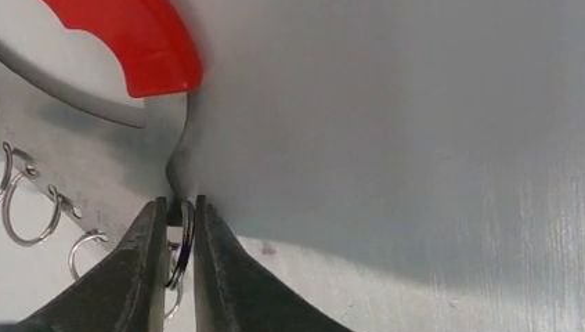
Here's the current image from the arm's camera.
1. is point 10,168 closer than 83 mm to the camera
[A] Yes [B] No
[B] No
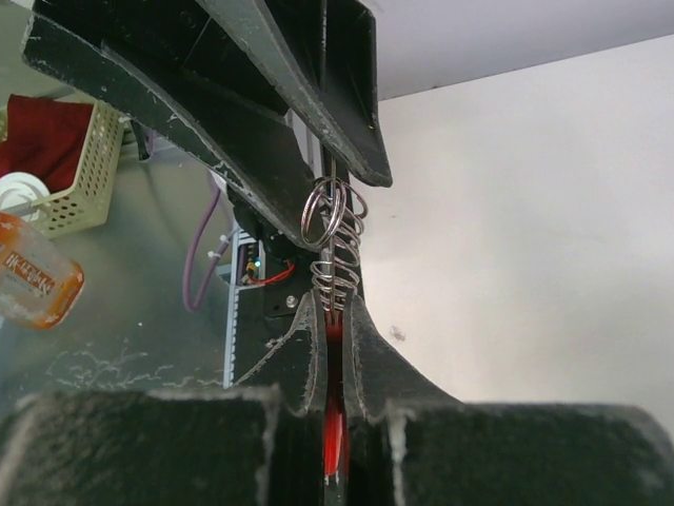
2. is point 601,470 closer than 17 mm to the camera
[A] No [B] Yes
[A] No
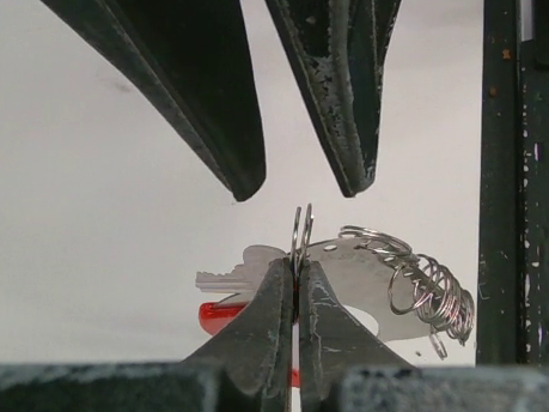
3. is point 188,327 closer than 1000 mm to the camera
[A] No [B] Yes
[B] Yes
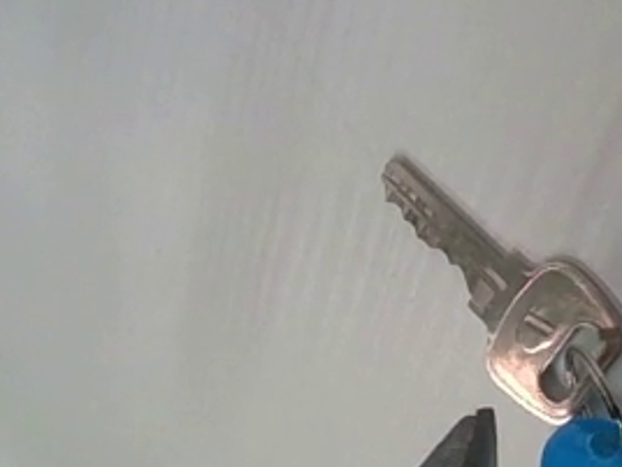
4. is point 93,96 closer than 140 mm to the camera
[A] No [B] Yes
[A] No
